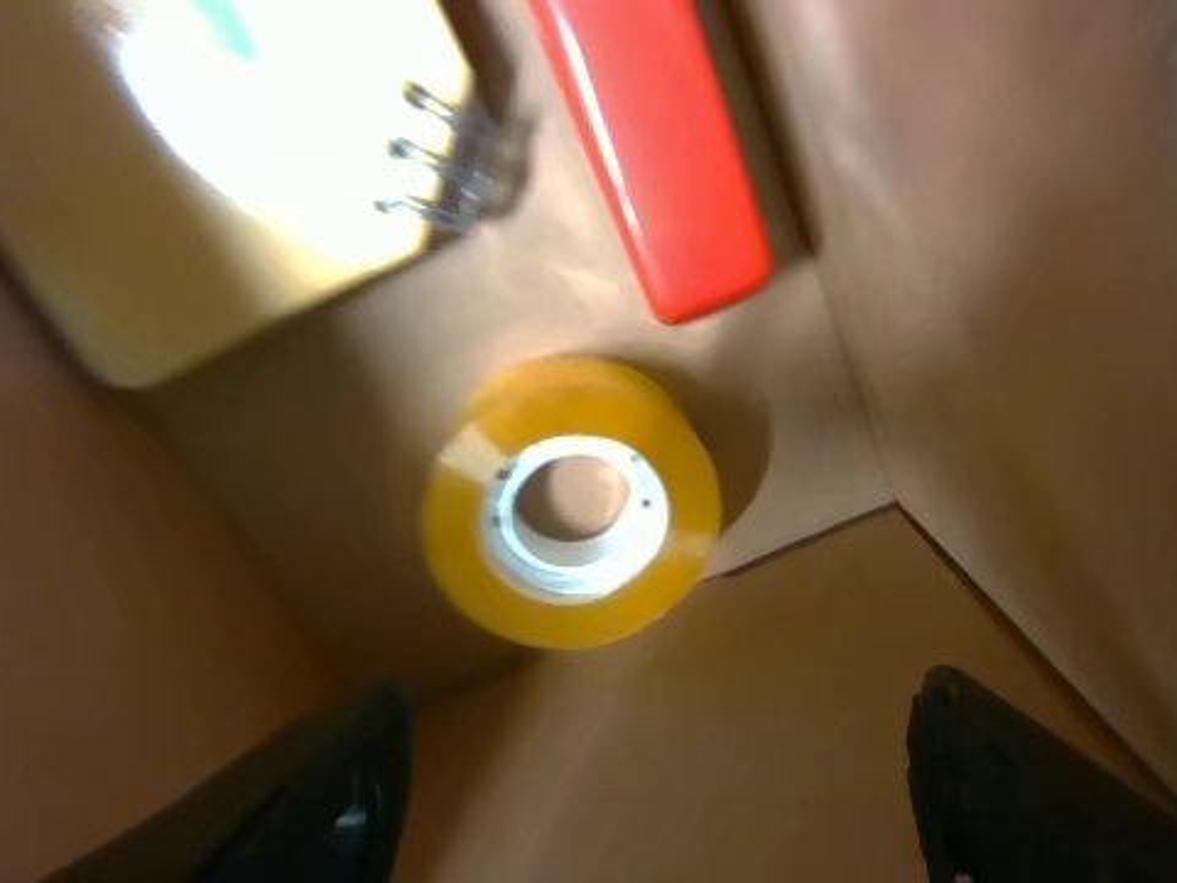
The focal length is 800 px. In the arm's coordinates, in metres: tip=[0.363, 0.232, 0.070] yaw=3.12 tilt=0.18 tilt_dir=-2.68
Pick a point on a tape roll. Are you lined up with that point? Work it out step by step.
Tape roll: at (555, 592)
Where the gripper would land: (594, 485)
Offset right in the image ~ -0.009 m
Offset up in the image ~ -0.017 m
Image right, in the arm's axes = (cos(yaw), sin(yaw)) = (cos(3.12), sin(3.12)) = (-1.000, 0.022)
Image up, in the arm's axes = (-sin(yaw), cos(yaw)) = (-0.022, -1.000)
Move = offset right * image right + offset up * image up = -0.009 * (-1.000, 0.022) + (-0.017) * (-0.022, -1.000) = (0.009, 0.017) m
New position = tip + move = (0.363, 0.232) + (0.009, 0.017) = (0.372, 0.249) m
Length of the move = sqrt(0.009**2 + 0.017**2) = 0.019 m
Lined up (within 0.02 m)? 0.019 < 0.02, so yes
